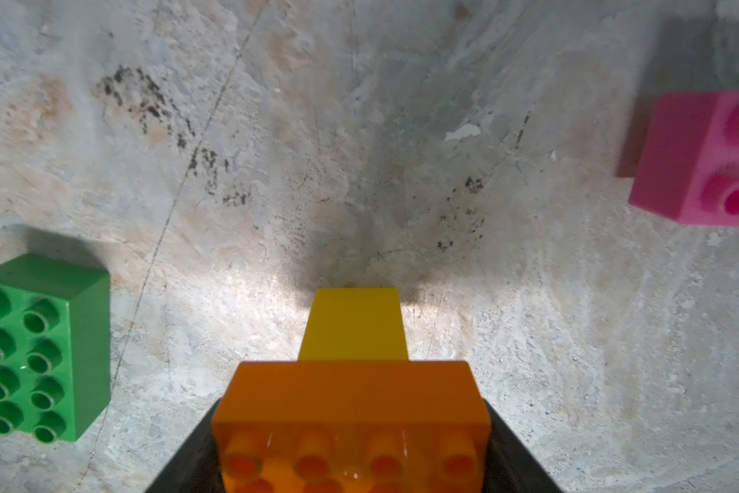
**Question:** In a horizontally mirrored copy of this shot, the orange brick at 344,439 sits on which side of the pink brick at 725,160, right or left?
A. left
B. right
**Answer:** B

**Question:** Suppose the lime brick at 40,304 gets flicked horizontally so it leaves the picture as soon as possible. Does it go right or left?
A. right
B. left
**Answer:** B

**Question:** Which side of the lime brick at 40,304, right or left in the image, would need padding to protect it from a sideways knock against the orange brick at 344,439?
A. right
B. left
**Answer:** A

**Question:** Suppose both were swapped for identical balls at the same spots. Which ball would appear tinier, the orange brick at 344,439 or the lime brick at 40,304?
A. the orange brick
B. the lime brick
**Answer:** B

